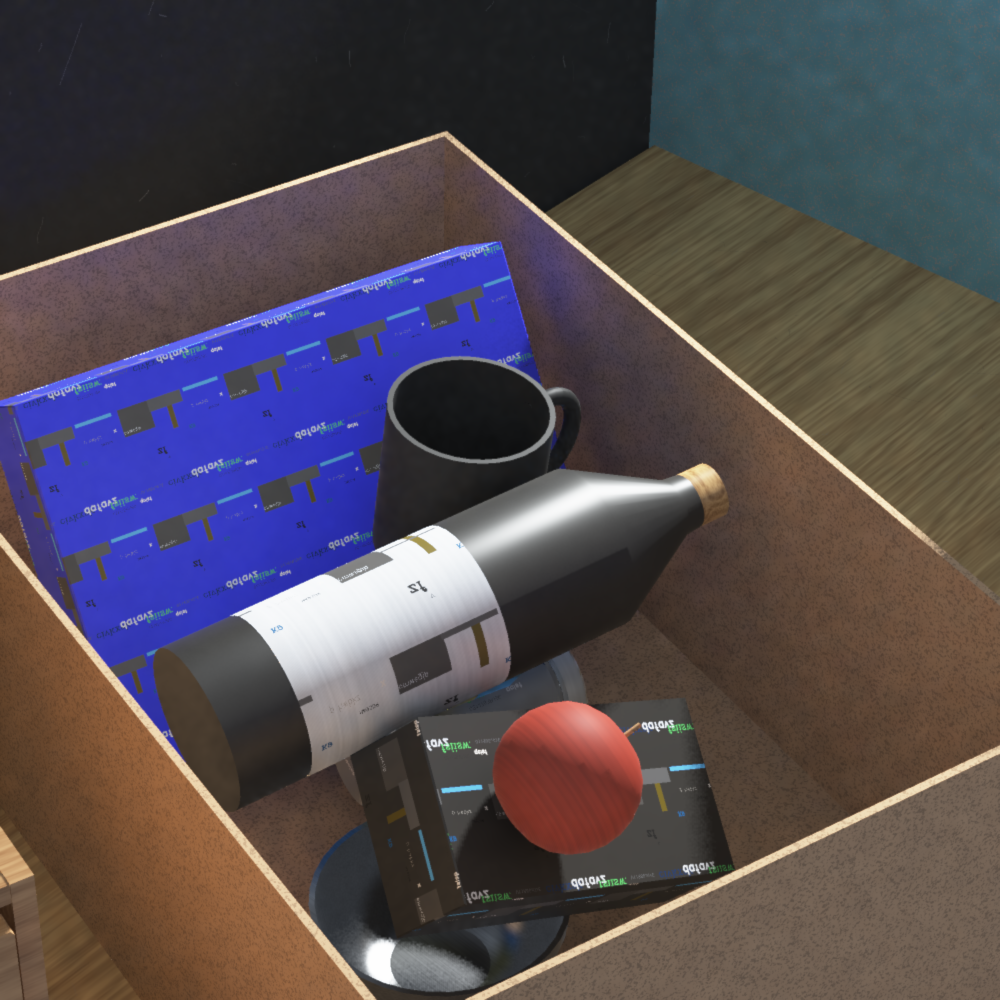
Q1. The bottle seen at (x=421, y=625): more than 0.8 m from the lens or not?
A1. Yes

Q2. How big is the depth gap between pixel (x=681, y=499) and pixel (x=263, y=899)?
A2. 0.23 m

Q3. distance camera the box seen at (x=491, y=863)
A3. 1.41 m

Q4. How far is pixel (x=193, y=329) from where the picture was taken?
A4. 1.76 m

Q5. Can you see whether pixel (x=708, y=642) or pixel (x=886, y=995) is farther from the camera?
A5. Pixel (x=708, y=642)

Q6. Which is nearer to the camera, would you say: the mug seen at (x=467, y=427) or pixel (x=858, y=930)?
A6. Pixel (x=858, y=930)

